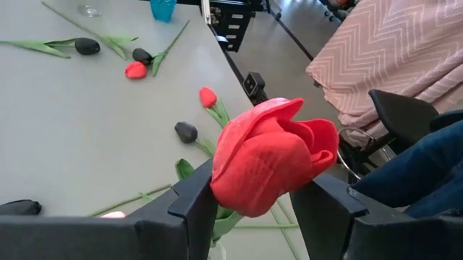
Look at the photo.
[request] Suppose the black tulip @ (x=187, y=132) stays put and the red tulip @ (x=275, y=152) is blown toward it. Would the red tulip @ (x=275, y=152) drift to the right in the photo?
[reply] no
[request] If the arm is centered on the black tulip @ (x=187, y=132) and needs to be centered on the red tulip @ (x=275, y=152), does it move left or right in the camera view?
[reply] right
